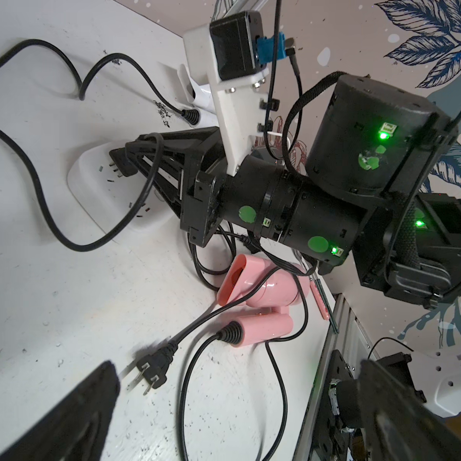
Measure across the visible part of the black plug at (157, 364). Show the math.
True size ≈ 2.4 cm
Endpoints: (151, 354), (166, 379)
Apparent size = √((166 − 151)² + (379 − 354)²) = 29 px
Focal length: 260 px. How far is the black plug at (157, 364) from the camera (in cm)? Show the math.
Distance from the camera = focal length × true size ÷ apparent size = 260 × 2.4 ÷ 29 = 21.5 cm
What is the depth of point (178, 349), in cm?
26.8
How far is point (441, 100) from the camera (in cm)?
49.9
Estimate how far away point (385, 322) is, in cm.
67.7
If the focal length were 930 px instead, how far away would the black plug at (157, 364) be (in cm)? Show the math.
Distance from the camera = focal length × true size ÷ apparent size = 930 × 2.4 ÷ 29 = 77.0 cm
